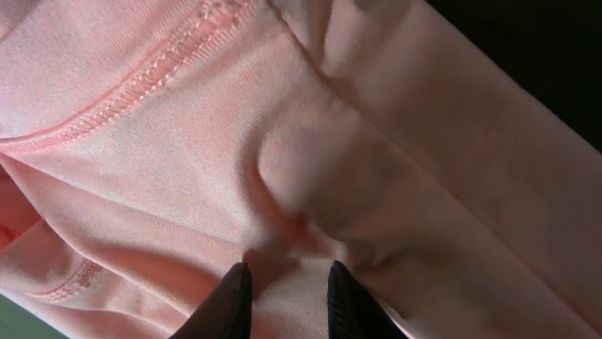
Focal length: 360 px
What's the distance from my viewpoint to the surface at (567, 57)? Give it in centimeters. Estimated at 6.7 cm.
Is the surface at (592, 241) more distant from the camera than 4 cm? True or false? true
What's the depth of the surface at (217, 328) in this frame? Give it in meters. About 0.062 m from the camera.
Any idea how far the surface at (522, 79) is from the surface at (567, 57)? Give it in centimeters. It's about 0.8 cm.
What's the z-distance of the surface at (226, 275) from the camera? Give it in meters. It's about 0.084 m away.
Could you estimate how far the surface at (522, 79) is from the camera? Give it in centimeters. 7.1 cm or so.
